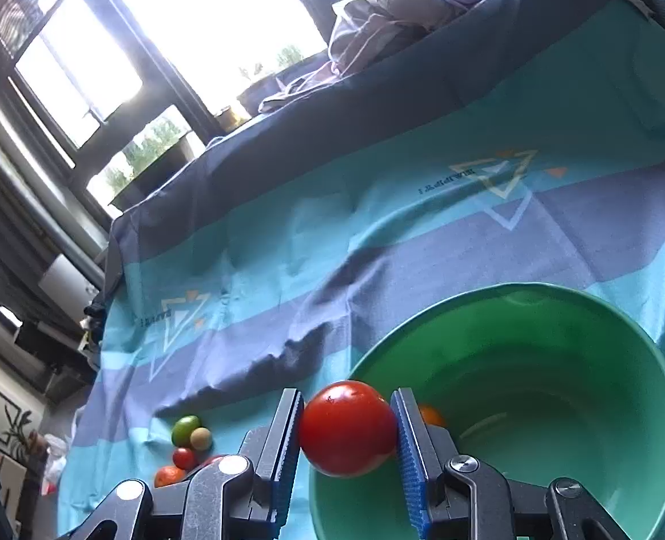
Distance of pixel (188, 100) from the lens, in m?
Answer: That's 1.116m.
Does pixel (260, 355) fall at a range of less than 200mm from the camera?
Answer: Nope.
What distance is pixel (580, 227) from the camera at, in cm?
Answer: 30.1cm from the camera.
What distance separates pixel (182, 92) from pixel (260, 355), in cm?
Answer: Best guess: 114.1cm.
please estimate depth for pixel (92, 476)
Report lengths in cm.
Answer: The depth is 40.5cm.
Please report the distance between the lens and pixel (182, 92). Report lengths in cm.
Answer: Maybe 109.3cm.
